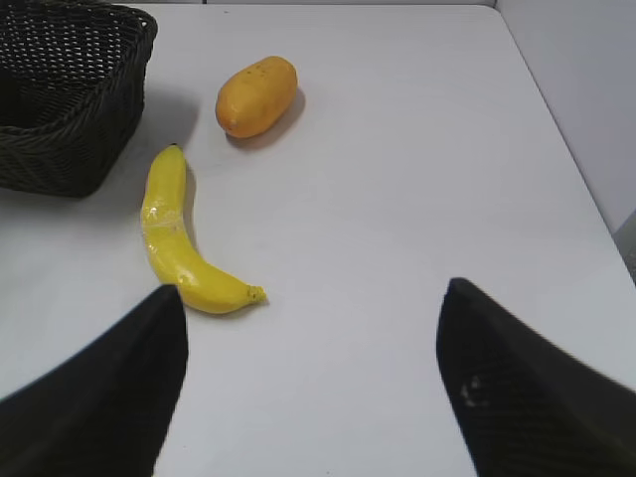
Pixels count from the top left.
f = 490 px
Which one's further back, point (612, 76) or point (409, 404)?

point (612, 76)

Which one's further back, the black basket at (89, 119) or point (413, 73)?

point (413, 73)

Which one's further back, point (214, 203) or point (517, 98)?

point (517, 98)

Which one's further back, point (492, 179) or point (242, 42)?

point (242, 42)

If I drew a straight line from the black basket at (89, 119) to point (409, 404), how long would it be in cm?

28.6

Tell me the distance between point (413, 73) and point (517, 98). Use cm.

10.6

